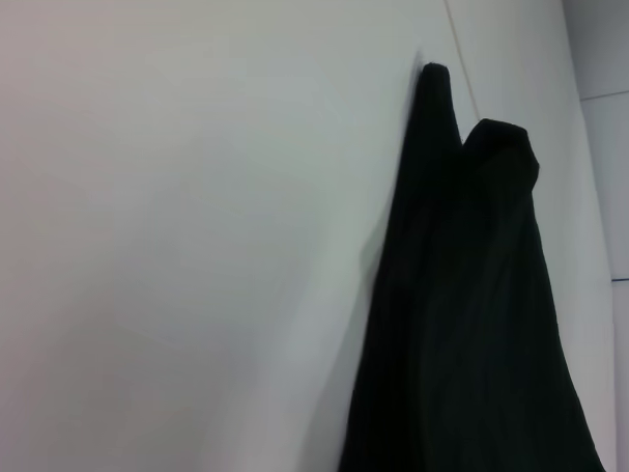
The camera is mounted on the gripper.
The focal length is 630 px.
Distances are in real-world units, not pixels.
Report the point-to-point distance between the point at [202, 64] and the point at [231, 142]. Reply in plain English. That's roughly 0.020 m.
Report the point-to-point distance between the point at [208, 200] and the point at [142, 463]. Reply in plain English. That's roughly 0.060 m.
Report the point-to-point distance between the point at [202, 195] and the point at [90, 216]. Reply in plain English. That's roughly 0.034 m.
